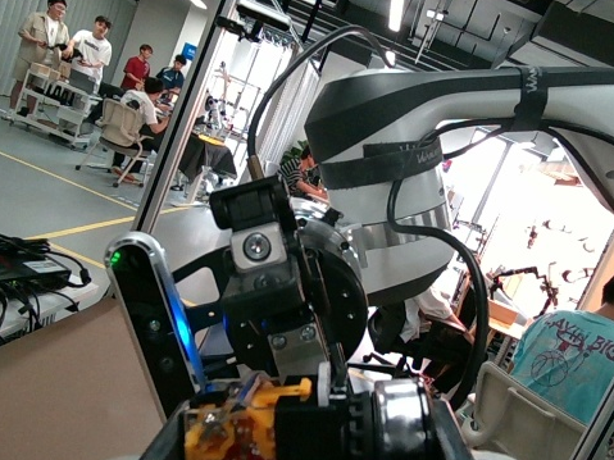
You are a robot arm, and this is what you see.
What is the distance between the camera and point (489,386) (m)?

Approximately 1.532 metres.

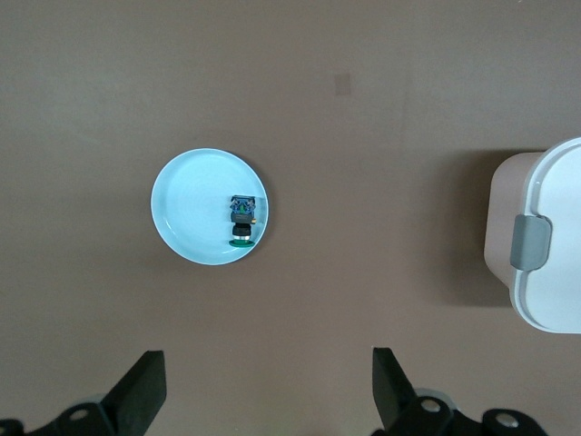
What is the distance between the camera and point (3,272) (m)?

Approximately 0.606 metres.

